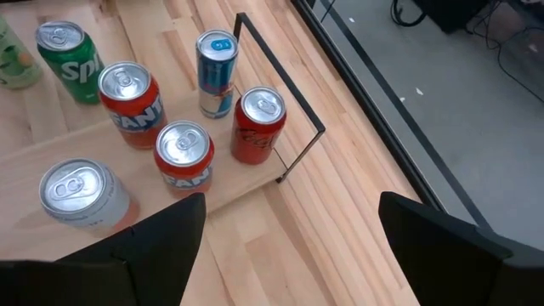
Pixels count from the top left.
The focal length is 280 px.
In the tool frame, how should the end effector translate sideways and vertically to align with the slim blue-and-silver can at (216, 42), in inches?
3.1 inches to the left / 2.6 inches up
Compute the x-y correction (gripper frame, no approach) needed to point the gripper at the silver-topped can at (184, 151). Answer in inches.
4.0 inches to the left / 1.7 inches down
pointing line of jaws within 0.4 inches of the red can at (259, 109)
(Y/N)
N
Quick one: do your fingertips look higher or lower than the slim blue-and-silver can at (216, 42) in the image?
lower
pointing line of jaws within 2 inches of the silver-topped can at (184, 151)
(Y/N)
N
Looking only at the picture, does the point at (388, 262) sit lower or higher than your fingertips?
lower
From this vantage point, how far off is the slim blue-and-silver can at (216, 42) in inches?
13.6 inches
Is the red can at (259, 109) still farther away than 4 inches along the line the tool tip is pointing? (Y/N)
Y
